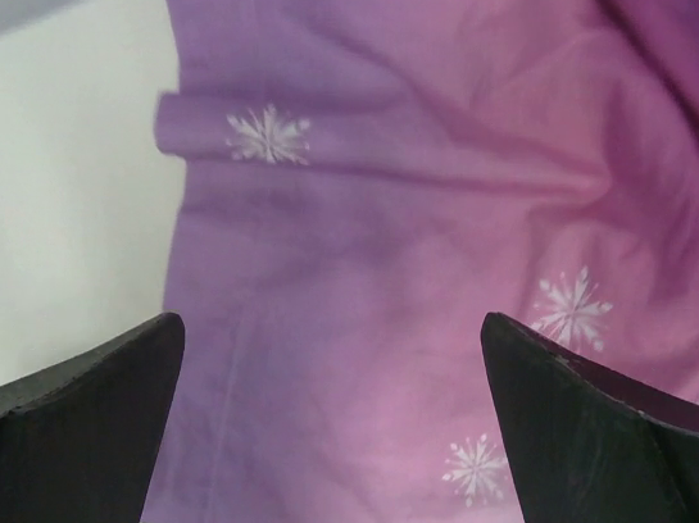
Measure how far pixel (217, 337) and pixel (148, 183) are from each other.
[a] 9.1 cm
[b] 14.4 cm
a
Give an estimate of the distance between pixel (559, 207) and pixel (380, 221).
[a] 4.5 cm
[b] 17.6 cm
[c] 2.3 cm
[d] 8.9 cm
d
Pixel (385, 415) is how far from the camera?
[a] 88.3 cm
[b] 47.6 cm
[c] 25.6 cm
c
